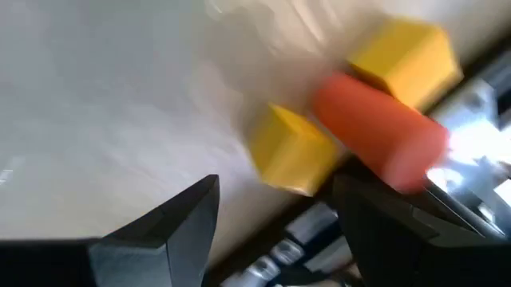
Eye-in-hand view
<question>As viewed from the wrist camera, by how much is the yellow block at 291,151 above or below the gripper's line?</question>
<answer>Up: 0.9 cm</answer>
<question>How far am I from the red cylinder at 379,131, measured at the fingertips?</question>
<answer>4.9 cm</answer>
<question>How far forward must the end effector still travel before its fingertips draw even with the yellow block at 291,151?</question>
<answer>1.8 cm</answer>
